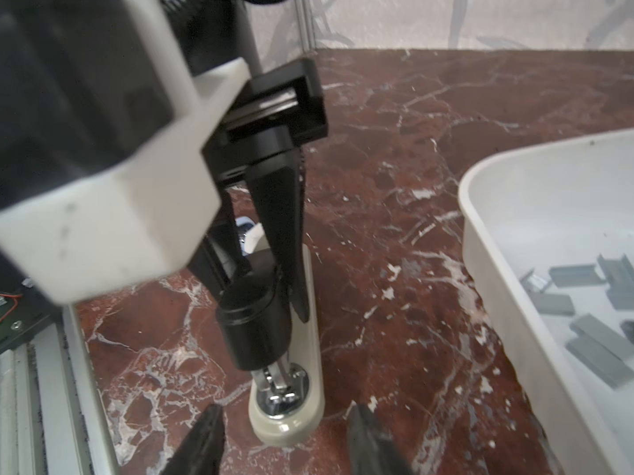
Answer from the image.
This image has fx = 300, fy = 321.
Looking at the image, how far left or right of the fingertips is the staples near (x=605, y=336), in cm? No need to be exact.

The left/right gap between the gripper fingers and the staples near (x=605, y=336) measures 19 centimeters to the right.

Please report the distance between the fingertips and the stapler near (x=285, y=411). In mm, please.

Measured at the fingertips, my distance to the stapler near (x=285, y=411) is 47 millimeters.

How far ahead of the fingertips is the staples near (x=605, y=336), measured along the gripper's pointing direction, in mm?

Counting only the direction the gripper points, the staples near (x=605, y=336) is ahead of the jaw tips by 70 millimeters.

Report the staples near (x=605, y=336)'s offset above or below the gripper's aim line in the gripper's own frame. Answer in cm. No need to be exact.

The gripper's vertical error to the staples near (x=605, y=336), expressed in its own frame, is 3 centimeters down.

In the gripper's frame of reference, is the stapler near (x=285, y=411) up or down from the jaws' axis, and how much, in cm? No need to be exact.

In the gripper frame, the vertical correction needed to align with the stapler near (x=285, y=411) is 4 centimeters down.

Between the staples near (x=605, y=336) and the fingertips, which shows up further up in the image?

In the image, the staples near (x=605, y=336) appears further up.

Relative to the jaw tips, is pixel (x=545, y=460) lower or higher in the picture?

In the picture, pixel (x=545, y=460) appears lower than the jaw tips.

